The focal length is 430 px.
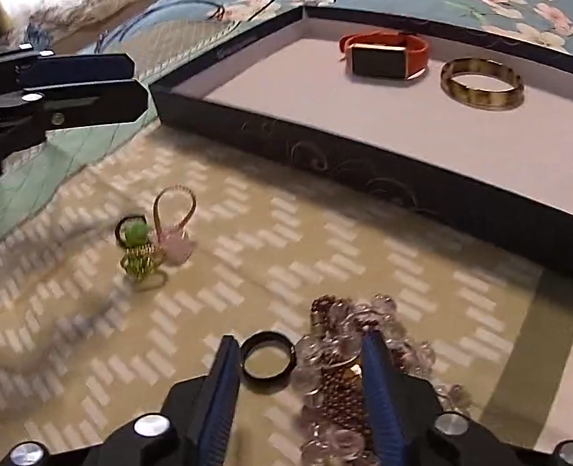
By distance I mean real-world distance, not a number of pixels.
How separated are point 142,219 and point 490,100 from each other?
0.746ft

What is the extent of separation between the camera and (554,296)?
148 mm

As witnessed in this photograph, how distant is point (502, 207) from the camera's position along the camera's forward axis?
0.514 ft

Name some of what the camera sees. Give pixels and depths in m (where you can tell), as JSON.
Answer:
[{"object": "black ring", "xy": [268, 353]}, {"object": "green ring", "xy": [134, 236]}, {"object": "dark blue shallow box", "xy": [365, 173], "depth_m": 0.198}, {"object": "tortoiseshell bangle", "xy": [482, 92]}, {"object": "orange watch", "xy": [386, 54], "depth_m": 0.277}, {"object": "pink-stone ring", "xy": [175, 228]}]

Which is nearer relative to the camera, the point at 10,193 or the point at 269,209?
the point at 269,209

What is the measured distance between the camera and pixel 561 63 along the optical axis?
0.803ft

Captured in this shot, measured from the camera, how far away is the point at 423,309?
15.8cm

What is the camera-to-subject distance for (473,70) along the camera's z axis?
28.7 cm

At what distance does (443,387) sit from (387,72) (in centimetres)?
22.8

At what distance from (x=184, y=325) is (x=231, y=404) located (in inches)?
3.11

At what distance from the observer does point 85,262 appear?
8.09 inches

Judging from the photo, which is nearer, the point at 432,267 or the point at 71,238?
the point at 432,267

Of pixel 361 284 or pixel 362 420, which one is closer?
pixel 362 420

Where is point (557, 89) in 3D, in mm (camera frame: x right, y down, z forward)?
(199, -108, 253)

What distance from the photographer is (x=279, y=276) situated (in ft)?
0.594

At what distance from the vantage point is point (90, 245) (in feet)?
0.704

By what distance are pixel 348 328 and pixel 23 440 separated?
5.65 inches

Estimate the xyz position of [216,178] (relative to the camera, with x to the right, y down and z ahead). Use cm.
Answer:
(-4.0, -3.1, 23.8)
